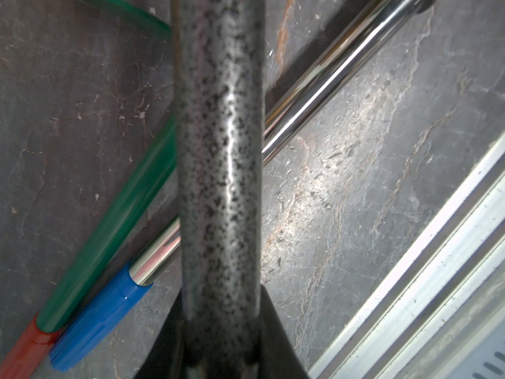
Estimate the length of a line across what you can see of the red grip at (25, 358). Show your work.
True span ≈ 2.5 cm
Opposite edges: (12, 348), (37, 366)
Span in the image = √((37 − 12)² + (366 − 348)²) = 31 px
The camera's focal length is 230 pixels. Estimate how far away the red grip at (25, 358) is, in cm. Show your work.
Distance = focal length × true span / span in the image = 230 × 2.5 / 31 = 18.5 cm
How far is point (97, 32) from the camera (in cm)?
16.0
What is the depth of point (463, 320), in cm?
17.7
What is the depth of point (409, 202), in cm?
16.4
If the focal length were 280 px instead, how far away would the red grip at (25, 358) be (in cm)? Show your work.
Distance = focal length × true span / span in the image = 280 × 2.5 / 31 = 22.6 cm
